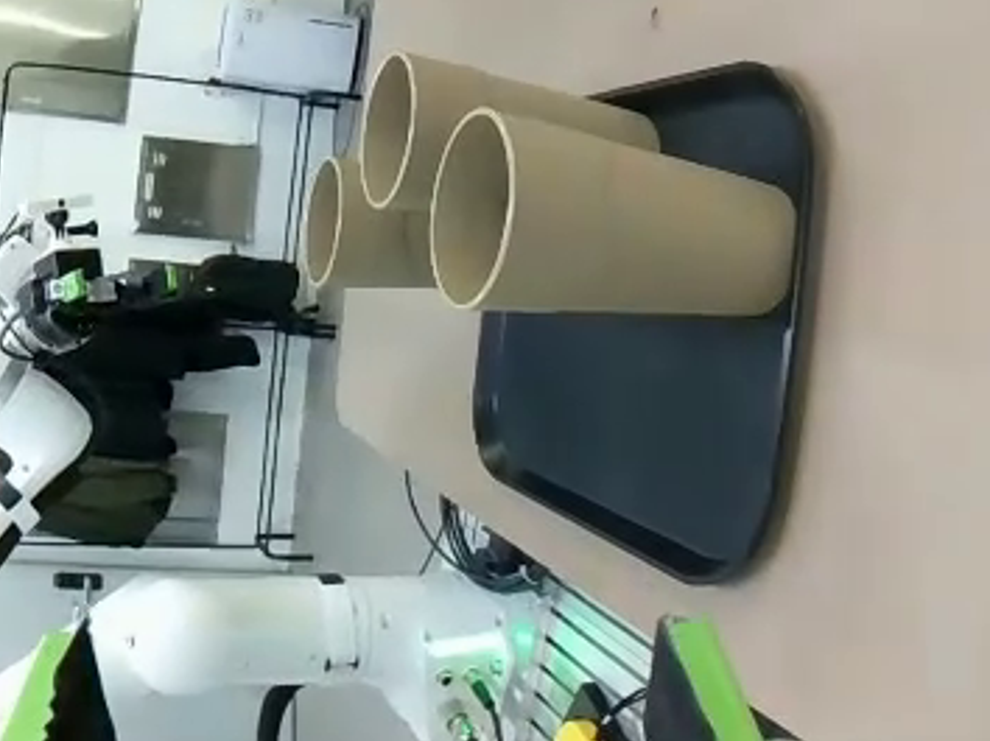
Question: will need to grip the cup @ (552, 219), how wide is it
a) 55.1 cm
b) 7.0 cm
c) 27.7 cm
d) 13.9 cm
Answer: b

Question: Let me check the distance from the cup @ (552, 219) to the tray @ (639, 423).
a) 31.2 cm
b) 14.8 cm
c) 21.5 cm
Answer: c

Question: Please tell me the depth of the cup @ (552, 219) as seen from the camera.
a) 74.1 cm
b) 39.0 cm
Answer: b

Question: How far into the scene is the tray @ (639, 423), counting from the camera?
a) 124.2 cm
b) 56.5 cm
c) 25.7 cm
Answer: b

